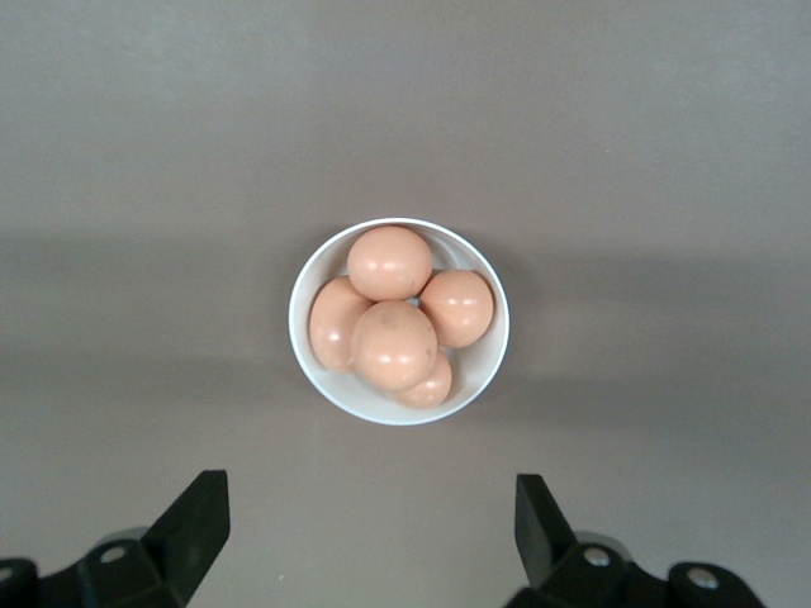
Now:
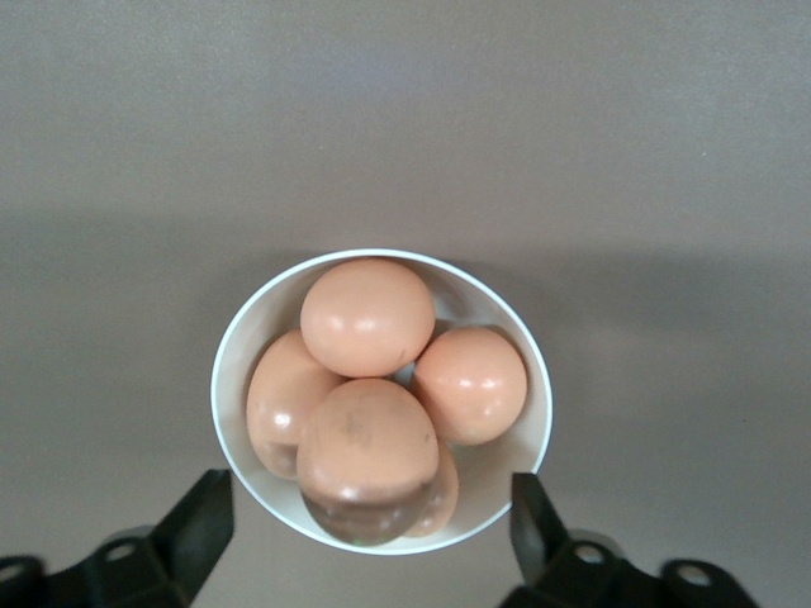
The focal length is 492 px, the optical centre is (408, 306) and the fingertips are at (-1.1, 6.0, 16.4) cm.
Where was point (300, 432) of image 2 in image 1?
[347, 341]
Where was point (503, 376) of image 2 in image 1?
[477, 298]
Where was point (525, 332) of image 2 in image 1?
[491, 271]
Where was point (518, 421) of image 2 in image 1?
[489, 331]
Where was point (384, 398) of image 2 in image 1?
[403, 307]
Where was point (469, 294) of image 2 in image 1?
[456, 248]
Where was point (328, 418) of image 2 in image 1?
[370, 318]
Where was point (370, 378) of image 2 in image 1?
[392, 299]
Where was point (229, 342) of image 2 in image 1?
[301, 282]
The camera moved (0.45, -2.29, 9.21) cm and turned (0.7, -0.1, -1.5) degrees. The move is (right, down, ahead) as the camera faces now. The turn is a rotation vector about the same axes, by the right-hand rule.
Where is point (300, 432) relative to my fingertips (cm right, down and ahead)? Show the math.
Match in image 1: (347, 341)
Lens distortion: small
Corrected for the turn = (347, 341) rotated by (-0.7, 0.1, 1.5) degrees = (347, 345)
Parallax in y = 345 − 432 = -87 px
Pixels from centre = 345 − 306 = 39 px
Depth = (focal length × move down − pixels from centre × move ahead) ÷ parallax = (492 × (-2.29) − 39 × 9.21) ÷ (-87) = (-1126.68 − 359.19) ÷ (-87) = -1485.87 ÷ (-87) = 17.1 cm
Right of the camera = (x − centre x) × depth ÷ focal length = (300 − 408) × 17.1 ÷ 492 = -3.8 cm
Down from the camera = (y − centre y) × depth ÷ focal length = (432 − 306) × 17.1 ÷ 492 = 4.4 cm
Offset = (right, down, depth) − fingertips = (-3.8, 4.4, 17.1) − (-1.1, 6.0, 16.4) = (-2.7, -1.6, 0.7) cm
Is that point where the fingertips would close? maybe
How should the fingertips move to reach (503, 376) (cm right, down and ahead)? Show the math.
Match in image 1: (477, 298)
Lens distortion: small
Corrected for the turn = (477, 298) rotated by (-0.7, 0.1, 1.5) degrees = (478, 306)
Parallax in y = 306 − 376 = -70 px
Pixels from centre = 306 − 306 = 0 px
Depth = (focal length × move down − pixels from centre × move ahead) ÷ parallax = (492 × (-2.29) − 0 × 9.21) ÷ (-70) = (-1126.68 − 0) ÷ (-70) = -1126.68 ÷ (-70) = 16.1 cm
Right of the camera = (x − centre x) × depth ÷ focal length = (503 − 408) × 16.1 ÷ 492 = 3.1 cm
Down from the camera = (y − centre y) × depth ÷ focal length = (376 − 306) × 16.1 ÷ 492 = 2.3 cm
Offset = (right, down, depth) − fingertips = (3.1, 2.3, 16.1) − (-1.1, 6.0, 16.4) = (4.2, -3.7, -0.3) cm
Is that point where the fingertips would close? no
